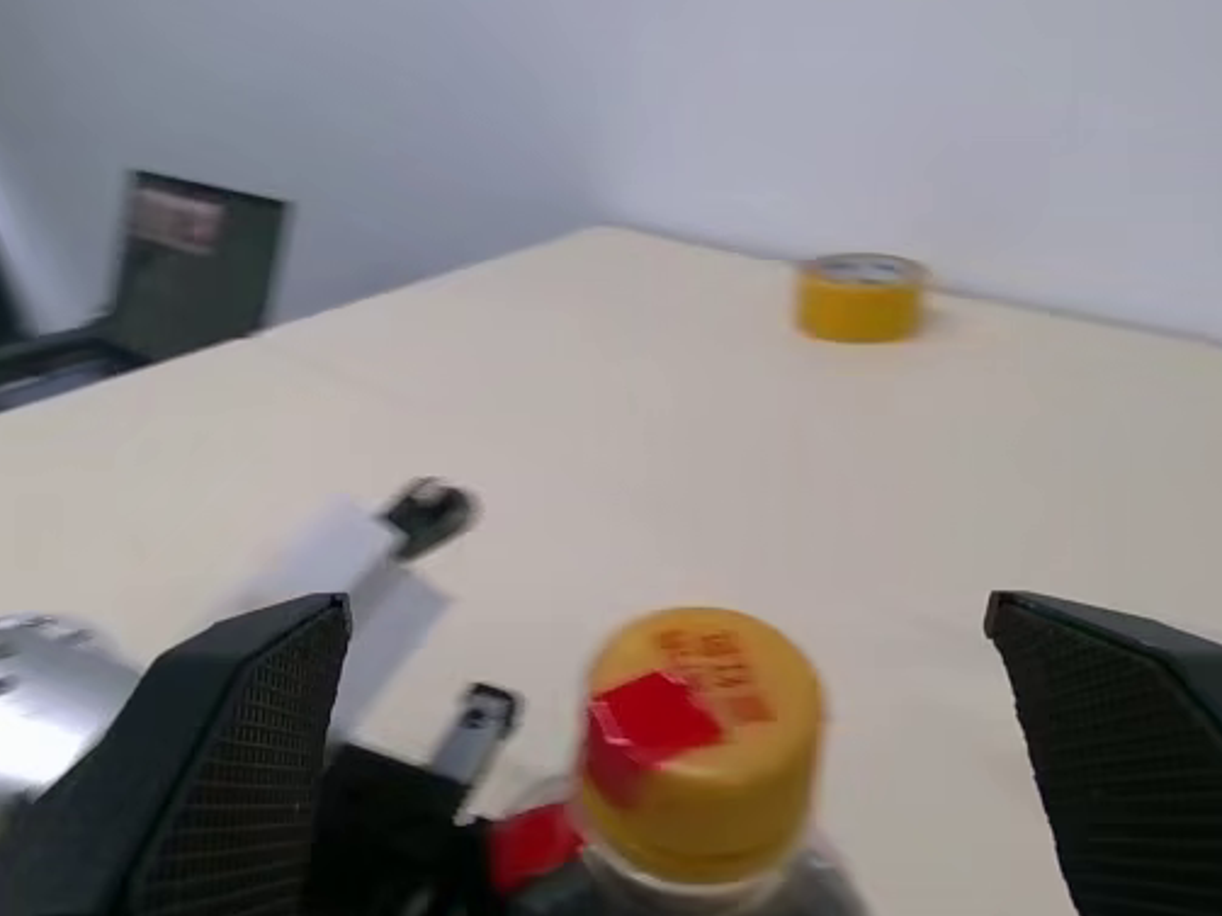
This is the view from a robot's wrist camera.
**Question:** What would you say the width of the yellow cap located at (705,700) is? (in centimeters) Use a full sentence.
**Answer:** Width-wise, the yellow cap located at (705,700) comes in at 2.7 centimeters.

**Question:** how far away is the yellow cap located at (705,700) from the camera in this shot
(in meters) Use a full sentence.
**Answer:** The estimated depth of the yellow cap located at (705,700) from the camera is 0.117 meters.

